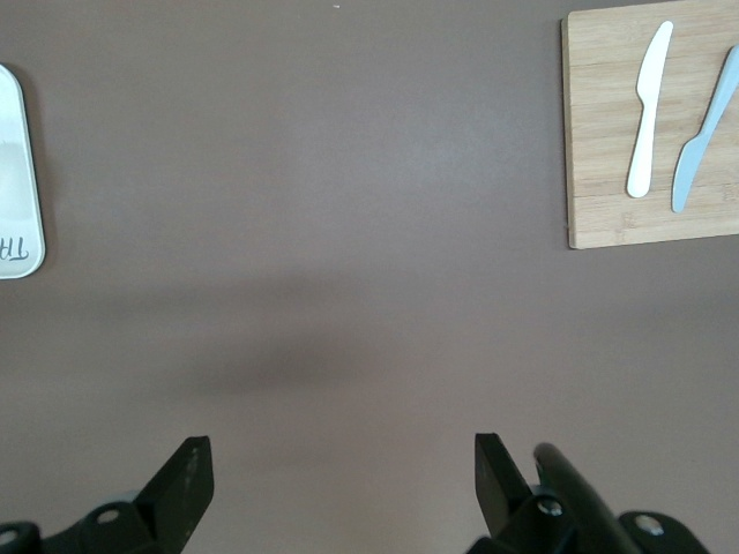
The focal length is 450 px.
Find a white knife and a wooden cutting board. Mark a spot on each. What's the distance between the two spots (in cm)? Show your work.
White knife: at (652, 66), depth ≈ 44.5 cm
Wooden cutting board: at (604, 40), depth ≈ 44.3 cm
Offset in the image plane ≈ 5.6 cm
Depth offset = 44.5 − 44.3 = 0.2 cm
Distance = √(offset in the image plane² + depth offset²) = √(5.6² + 0.2²) = 5.6 cm
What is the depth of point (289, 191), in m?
0.474
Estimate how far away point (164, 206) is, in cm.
47.3
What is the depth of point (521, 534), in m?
0.095
